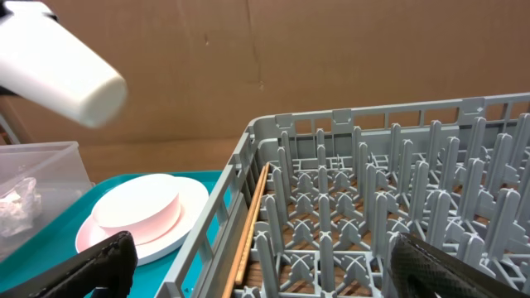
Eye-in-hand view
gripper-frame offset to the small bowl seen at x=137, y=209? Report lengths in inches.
left by 6.5 inches; down by 5.8 inches; forward by 8.3 inches
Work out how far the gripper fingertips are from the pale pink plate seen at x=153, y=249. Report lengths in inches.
around 11.2 inches
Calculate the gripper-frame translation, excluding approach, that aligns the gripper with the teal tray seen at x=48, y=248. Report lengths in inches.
left by 12.3 inches; down by 8.8 inches
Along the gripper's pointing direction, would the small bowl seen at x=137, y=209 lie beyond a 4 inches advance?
yep
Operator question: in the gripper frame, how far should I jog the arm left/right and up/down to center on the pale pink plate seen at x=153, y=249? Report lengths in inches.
left by 5.3 inches; down by 7.1 inches
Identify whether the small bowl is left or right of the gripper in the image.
left
